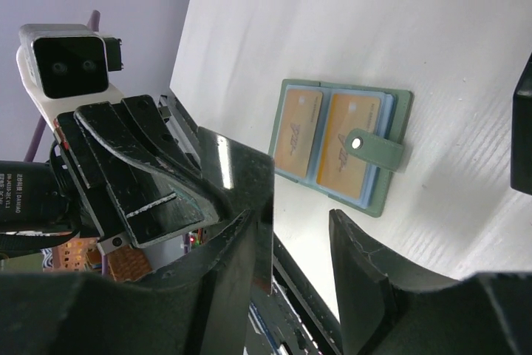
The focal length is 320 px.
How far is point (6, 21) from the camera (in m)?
0.496
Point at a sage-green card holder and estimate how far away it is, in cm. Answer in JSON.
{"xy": [383, 159], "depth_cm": 24.0}
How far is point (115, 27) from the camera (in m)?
0.578
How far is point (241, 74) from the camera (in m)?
0.433
